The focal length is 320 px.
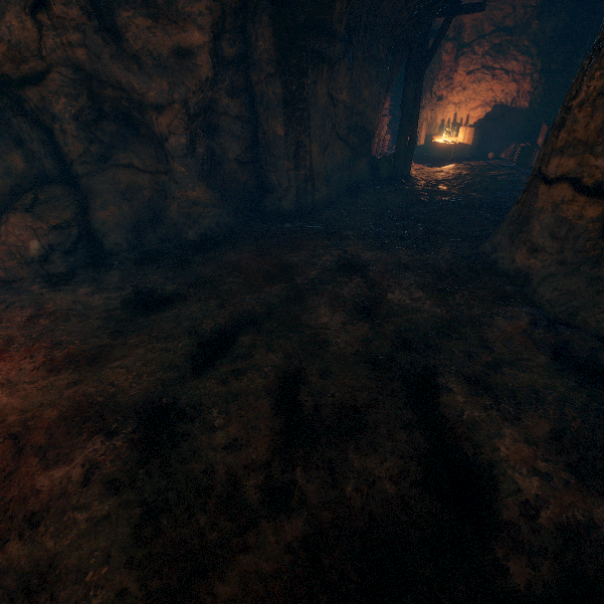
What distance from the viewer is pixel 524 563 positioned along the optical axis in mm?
2352

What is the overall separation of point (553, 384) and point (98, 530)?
15.4ft

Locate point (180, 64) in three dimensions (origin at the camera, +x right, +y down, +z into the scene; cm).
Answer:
(-243, -471, 647)

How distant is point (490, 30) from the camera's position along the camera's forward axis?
451 inches

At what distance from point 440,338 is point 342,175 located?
6893mm

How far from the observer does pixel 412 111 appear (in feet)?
32.1

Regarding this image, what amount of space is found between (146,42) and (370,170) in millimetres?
7099

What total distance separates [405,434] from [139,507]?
8.18ft

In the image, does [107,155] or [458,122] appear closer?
[107,155]

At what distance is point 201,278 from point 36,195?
147 inches

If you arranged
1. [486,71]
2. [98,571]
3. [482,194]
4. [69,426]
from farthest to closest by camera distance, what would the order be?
[486,71], [482,194], [69,426], [98,571]

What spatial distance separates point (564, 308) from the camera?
454 cm

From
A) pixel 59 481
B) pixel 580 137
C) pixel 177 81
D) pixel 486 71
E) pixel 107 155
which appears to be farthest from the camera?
pixel 486 71

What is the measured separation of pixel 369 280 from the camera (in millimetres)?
5686

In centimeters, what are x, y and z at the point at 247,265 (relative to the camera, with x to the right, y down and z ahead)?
(-104, -68, 611)

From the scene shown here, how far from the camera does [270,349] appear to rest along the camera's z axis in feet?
13.7

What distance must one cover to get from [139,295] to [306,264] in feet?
9.98

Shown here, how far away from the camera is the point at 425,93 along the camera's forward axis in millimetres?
13287

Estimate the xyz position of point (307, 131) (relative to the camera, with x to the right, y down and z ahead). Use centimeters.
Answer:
(11, -404, 775)

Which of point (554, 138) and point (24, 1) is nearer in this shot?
point (554, 138)

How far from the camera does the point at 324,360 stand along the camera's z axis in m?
4.09

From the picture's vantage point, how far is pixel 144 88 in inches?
242

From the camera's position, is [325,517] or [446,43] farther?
[446,43]
